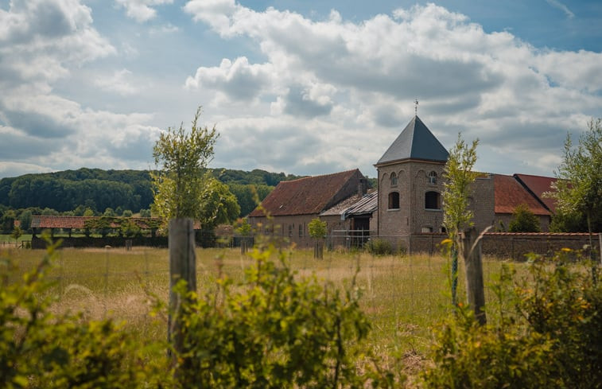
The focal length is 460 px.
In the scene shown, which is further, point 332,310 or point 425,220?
point 425,220

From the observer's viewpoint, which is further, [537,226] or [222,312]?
[537,226]

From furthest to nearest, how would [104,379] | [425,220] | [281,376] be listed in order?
[425,220] → [281,376] → [104,379]

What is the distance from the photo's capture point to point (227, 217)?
2557 inches

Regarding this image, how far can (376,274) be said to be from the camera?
1457 centimetres

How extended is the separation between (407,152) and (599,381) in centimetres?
2832

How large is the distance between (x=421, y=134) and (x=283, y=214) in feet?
59.6

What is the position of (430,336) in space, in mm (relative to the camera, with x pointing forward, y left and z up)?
(6199, -1743, -1903)

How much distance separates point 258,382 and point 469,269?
262cm

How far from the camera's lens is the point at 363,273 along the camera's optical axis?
545 inches

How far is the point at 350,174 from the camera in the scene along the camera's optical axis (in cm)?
4338

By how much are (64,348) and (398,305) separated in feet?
27.8

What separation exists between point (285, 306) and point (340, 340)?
44cm

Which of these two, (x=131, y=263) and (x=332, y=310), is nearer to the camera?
(x=332, y=310)

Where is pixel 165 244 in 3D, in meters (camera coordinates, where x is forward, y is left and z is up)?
(47.69, 14.06, -5.18)

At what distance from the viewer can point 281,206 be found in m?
48.6

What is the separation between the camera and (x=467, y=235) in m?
4.80

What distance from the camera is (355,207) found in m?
38.2

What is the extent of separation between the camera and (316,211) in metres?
41.4

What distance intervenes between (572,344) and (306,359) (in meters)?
2.66

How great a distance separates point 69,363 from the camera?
213 centimetres

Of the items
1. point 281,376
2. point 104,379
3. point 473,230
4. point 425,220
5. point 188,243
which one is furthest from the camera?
point 425,220

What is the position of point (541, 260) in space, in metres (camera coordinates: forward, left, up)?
(4.20, -2.20, -0.60)
